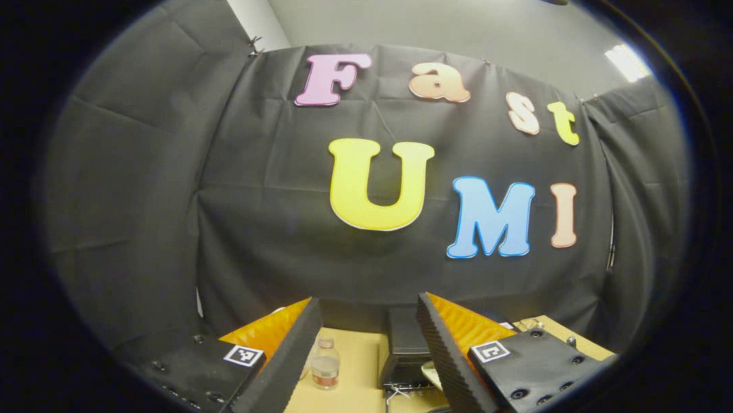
Is point [350, 333] nearer than 200 cm to the camera or not? Return a boolean. -> true
Straight-line distance, point [268, 322] to the bottle @ [325, 364]? No need to be exact. Tell me briefly. -> Somewhere around 36 cm.
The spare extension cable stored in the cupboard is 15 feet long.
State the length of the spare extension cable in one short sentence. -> The spare extension cable is 15 feet long.
Give me the difference in range between point [364, 344] and the bottle @ [325, 364], the first being farther. No need to be exact. Tell me briefly. -> Estimated 27 cm.
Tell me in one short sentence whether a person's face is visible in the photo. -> No, there is no face visible in the photo.
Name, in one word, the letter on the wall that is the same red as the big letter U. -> Yellow
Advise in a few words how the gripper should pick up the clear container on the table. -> Grip its sides gently, keeping it upright.
